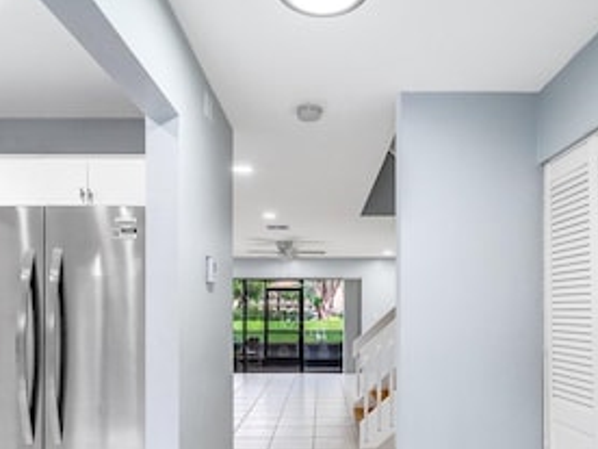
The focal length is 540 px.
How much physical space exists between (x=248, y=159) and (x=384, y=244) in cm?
495

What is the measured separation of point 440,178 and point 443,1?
3.17 ft

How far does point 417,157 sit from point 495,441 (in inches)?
60.7

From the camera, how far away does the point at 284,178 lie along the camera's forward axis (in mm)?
4791

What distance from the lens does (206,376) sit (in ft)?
8.43

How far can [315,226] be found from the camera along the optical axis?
7.19 metres

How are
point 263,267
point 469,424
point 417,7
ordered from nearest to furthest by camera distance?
point 417,7
point 469,424
point 263,267

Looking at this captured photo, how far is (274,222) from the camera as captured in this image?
6.85m

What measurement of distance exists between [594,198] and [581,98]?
46cm

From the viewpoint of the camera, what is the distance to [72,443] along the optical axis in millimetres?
2195

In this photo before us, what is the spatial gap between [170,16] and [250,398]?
7140 millimetres

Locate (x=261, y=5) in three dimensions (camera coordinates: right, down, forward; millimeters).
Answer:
(-128, -779, 2137)

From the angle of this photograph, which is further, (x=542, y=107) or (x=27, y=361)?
(x=542, y=107)

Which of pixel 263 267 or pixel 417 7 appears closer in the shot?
pixel 417 7

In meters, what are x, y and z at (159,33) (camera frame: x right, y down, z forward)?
(-0.47, -0.63, 2.01)

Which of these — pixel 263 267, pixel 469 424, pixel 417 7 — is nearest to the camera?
pixel 417 7

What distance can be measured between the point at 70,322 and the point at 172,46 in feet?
3.88

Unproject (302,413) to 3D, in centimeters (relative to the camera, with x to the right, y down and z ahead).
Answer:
(6, 266, 715)

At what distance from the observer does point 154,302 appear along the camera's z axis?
7.04ft

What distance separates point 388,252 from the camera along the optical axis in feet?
32.8

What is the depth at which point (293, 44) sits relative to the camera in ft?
7.93

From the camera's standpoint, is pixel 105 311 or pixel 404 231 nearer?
pixel 105 311

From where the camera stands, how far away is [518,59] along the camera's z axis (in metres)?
2.55
